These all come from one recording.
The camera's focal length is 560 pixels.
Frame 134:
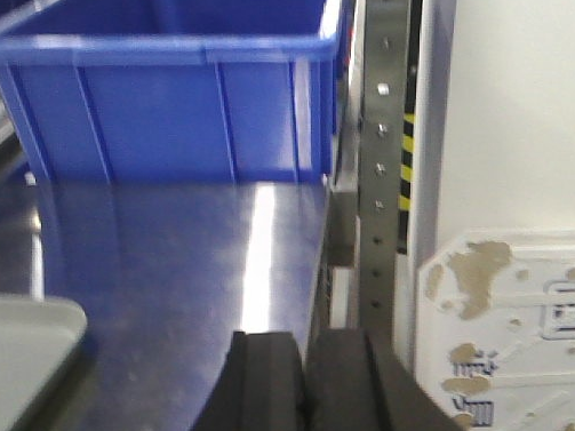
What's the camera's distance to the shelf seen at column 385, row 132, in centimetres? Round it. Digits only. 66
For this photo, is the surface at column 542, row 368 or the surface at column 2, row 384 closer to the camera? surface at column 2, row 384
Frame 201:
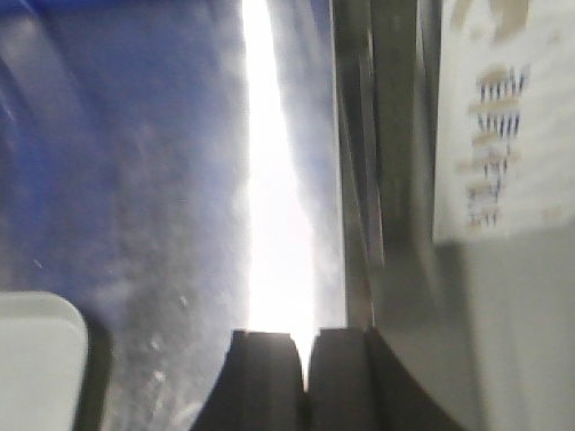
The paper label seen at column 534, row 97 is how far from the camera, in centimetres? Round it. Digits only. 79
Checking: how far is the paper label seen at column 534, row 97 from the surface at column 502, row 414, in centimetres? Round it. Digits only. 54
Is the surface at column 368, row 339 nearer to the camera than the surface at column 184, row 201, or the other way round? surface at column 368, row 339
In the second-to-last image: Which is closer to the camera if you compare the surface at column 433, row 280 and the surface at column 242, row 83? surface at column 242, row 83
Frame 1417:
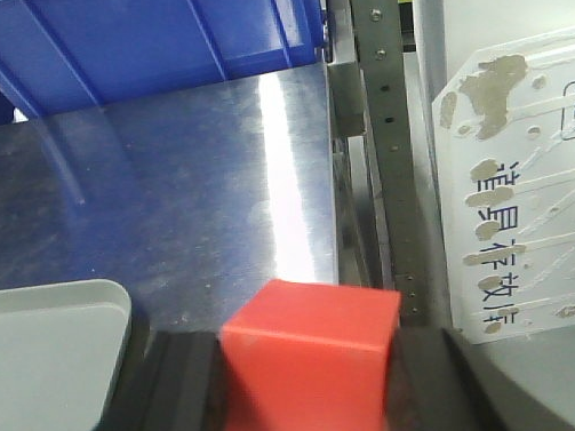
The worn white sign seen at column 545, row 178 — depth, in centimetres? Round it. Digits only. 86
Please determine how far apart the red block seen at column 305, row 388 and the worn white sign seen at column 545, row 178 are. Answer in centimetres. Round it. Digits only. 85
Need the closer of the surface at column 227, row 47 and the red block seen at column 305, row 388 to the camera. red block seen at column 305, row 388
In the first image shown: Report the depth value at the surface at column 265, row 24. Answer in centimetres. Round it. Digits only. 96
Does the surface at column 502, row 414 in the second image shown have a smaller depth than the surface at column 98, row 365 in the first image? no
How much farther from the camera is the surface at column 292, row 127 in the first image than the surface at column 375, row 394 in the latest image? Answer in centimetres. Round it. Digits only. 45
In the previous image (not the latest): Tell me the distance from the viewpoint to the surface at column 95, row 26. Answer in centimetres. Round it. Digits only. 42
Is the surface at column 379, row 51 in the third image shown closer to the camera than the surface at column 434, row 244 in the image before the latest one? yes
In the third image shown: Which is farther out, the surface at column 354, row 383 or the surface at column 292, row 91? surface at column 292, row 91
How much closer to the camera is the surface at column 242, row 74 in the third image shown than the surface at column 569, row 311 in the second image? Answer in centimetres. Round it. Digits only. 48
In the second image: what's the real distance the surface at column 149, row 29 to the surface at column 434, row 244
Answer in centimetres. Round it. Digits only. 88
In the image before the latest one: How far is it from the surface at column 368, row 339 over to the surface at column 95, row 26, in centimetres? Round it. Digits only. 38
